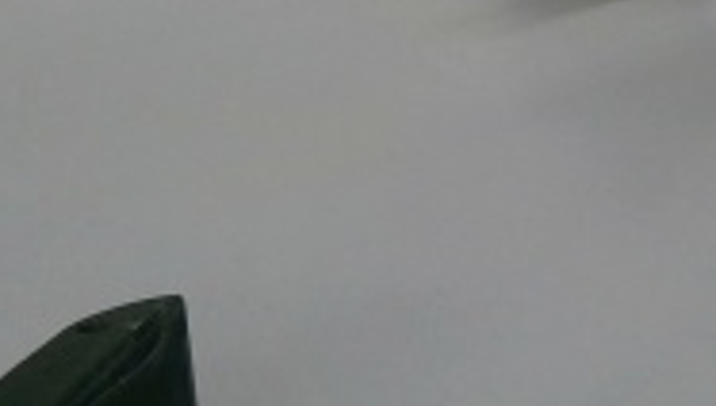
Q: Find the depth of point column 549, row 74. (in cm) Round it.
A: Approximately 28 centimeters.
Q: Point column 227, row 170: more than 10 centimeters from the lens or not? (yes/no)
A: Yes.
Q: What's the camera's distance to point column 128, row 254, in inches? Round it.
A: Approximately 8 inches.
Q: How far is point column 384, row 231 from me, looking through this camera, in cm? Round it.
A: Approximately 22 centimeters.
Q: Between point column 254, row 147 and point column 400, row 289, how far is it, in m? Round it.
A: Approximately 0.07 meters.
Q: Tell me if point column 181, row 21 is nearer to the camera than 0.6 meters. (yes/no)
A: Yes.
